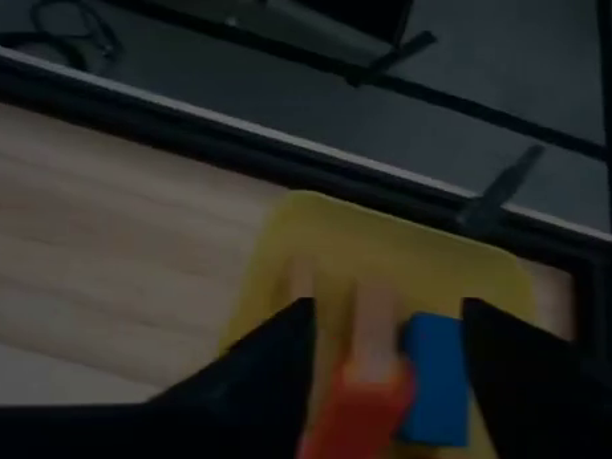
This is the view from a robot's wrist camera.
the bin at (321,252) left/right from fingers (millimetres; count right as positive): -24
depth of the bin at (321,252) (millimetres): 199
